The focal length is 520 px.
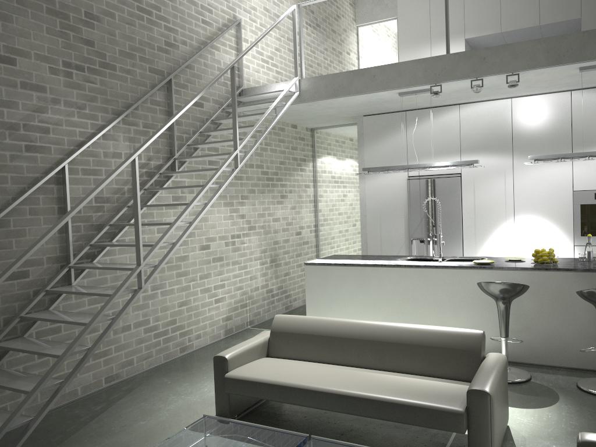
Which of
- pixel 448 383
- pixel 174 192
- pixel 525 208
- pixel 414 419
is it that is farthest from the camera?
pixel 525 208

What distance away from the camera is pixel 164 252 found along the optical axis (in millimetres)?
5736

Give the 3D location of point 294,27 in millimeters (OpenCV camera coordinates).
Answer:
(-41, -2513, 6604)

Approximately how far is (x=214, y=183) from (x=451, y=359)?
3.82m

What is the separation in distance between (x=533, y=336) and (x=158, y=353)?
12.8 ft

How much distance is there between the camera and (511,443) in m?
3.54

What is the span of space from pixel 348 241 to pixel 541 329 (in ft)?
13.3

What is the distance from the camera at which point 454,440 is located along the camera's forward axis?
3616 mm

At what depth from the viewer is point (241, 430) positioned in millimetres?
3324

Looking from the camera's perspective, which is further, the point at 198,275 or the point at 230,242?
the point at 230,242

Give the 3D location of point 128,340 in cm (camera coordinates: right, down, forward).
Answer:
(-172, 120, 527)

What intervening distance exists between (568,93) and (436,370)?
453 centimetres

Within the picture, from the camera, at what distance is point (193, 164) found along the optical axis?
20.3 feet

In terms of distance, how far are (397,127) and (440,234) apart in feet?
7.73

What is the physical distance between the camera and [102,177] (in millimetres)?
5001

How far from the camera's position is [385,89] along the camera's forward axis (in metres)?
6.12

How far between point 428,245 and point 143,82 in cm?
440

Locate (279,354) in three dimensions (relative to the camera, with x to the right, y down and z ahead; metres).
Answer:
(-0.16, 1.13, 4.47)

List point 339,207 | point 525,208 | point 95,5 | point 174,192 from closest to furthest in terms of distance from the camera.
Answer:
point 95,5
point 174,192
point 525,208
point 339,207

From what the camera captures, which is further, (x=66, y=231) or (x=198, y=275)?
(x=198, y=275)

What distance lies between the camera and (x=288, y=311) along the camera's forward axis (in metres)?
8.14

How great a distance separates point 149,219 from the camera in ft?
18.2

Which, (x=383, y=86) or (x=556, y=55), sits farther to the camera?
(x=383, y=86)
